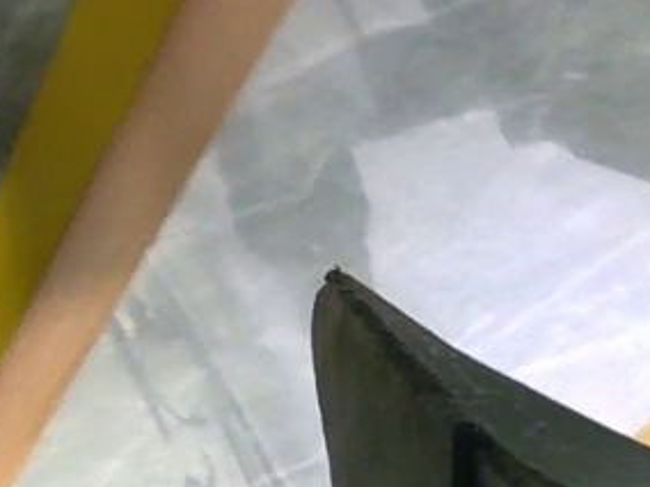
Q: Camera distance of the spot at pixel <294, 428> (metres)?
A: about 0.260 metres
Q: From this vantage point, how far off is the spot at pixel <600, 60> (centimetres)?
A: about 19.4 centimetres
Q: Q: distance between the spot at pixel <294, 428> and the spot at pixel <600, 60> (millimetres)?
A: about 120 millimetres
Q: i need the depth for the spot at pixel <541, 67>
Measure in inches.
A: about 7.3 inches
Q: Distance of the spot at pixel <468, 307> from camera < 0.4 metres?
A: yes
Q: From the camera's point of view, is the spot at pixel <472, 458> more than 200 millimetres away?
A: no
